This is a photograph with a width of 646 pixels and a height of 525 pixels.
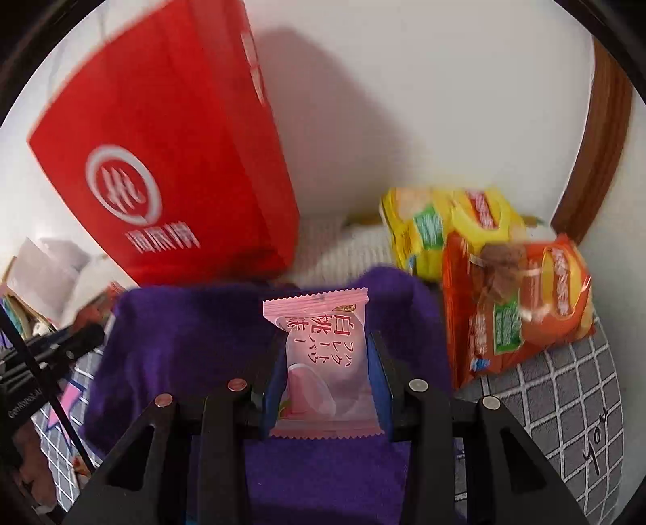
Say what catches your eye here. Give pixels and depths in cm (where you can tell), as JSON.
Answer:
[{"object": "white wall", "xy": [424, 101], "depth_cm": 20.4}, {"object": "grey checked sheet", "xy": [565, 387]}, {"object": "orange snack bag", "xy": [521, 306], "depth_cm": 15.1}, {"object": "pink sachet", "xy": [323, 363], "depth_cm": 10.3}, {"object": "yellow snack bag", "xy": [448, 230], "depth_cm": 20.4}]

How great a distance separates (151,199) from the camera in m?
0.15

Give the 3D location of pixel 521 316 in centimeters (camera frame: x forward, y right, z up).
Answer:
(15.0, 15.2, -3.3)

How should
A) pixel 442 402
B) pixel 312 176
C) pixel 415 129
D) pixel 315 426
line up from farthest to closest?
pixel 312 176
pixel 415 129
pixel 315 426
pixel 442 402

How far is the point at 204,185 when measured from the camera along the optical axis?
15.3 centimetres

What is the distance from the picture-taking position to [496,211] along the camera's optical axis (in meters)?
0.22

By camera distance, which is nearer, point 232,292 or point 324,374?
point 324,374

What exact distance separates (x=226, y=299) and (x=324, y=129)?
0.661ft

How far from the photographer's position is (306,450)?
0.15m

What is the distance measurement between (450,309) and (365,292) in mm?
94

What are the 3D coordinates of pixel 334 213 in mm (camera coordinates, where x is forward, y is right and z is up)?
(320, 8, 80)

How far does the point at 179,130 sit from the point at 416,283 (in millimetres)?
203

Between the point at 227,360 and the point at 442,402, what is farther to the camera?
the point at 227,360

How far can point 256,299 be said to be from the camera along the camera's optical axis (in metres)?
0.21

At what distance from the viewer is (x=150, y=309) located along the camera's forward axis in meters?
0.23

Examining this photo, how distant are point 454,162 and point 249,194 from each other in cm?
25.2

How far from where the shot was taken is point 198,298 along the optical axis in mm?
219

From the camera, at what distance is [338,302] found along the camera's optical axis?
118 millimetres
